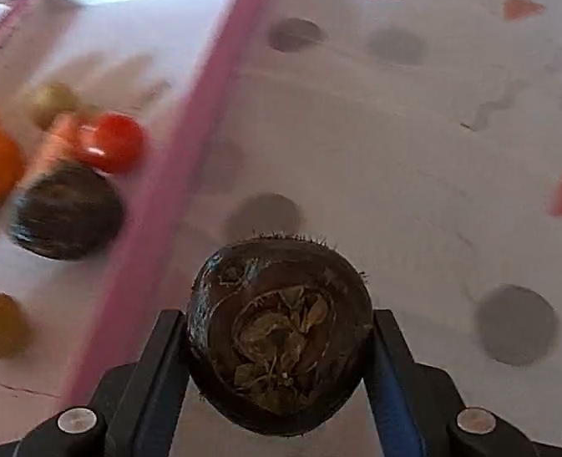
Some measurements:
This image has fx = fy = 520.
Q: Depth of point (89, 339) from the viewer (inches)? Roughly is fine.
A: Estimated at 6 in.
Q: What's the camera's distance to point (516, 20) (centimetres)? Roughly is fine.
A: Around 25 cm.
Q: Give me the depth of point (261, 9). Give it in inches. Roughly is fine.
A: It's 11 in away.
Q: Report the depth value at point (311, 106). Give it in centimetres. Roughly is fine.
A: The camera is 23 cm from point (311, 106).
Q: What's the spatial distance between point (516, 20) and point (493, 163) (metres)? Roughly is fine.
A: Straight line: 0.11 m.
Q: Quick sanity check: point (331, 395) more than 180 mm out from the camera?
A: no
